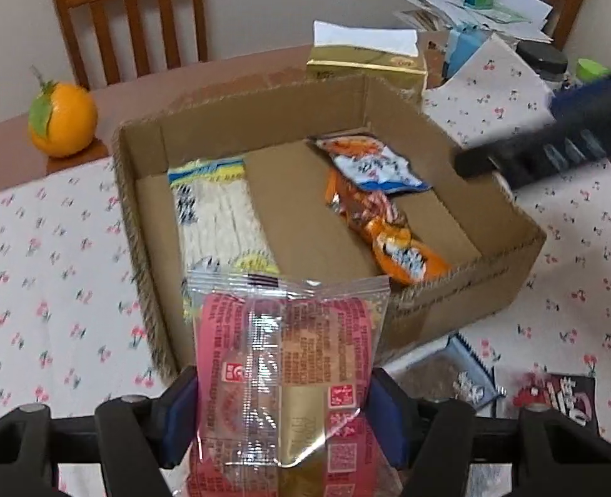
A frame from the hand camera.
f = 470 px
- measured depth of point column 165, row 36 (centimetres): 106.0
- point column 250, row 432 → point column 249, row 259 length (centimetres): 19.1
- 3D dist point column 332, row 137 to point column 488, row 284 (centimetres): 23.3
- point column 249, row 259 camera range (centimetres): 31.3
